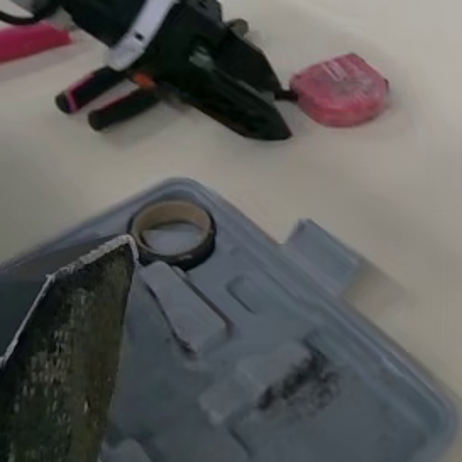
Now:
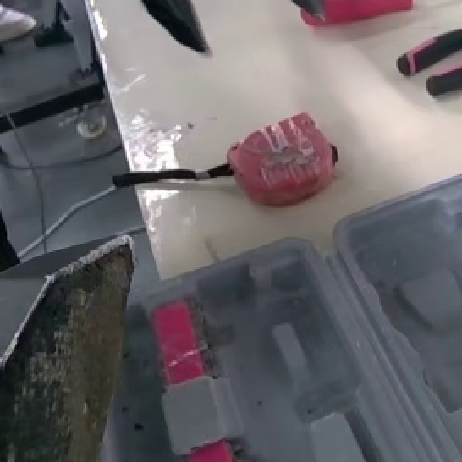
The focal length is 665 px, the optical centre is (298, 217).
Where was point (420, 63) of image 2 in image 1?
[80, 99]
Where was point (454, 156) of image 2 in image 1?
[117, 186]
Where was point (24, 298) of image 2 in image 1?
on the gripper
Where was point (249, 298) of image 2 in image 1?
out of view
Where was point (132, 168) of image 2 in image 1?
out of view
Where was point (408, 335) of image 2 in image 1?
hidden
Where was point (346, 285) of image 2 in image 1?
out of view
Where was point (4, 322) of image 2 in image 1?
on the gripper
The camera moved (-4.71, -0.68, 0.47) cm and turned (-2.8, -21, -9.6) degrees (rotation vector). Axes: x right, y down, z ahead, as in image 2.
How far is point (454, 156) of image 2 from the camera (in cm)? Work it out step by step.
Match in image 1: (117, 186)
Lens distortion: small
Without the rotation = (117, 186) rotated by (2.8, 21, 9.6) degrees = (374, 146)
Disparity in x = 374 - 454 = -80 px
Pixels from centre = 374 - 298 = 76 px
Depth = (focal length × move right - pixels from centre × move ahead) / disparity = (665 × (-4.71) - 76 × 0.47) / (-80) = (-3132.15 - 35.72) / (-80) = -3167.87 / (-80) = 39.6 cm
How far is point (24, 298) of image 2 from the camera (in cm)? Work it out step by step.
Match in image 1: it moves with the camera, so can't triangulate
Estimated depth ≈ 6.8 cm
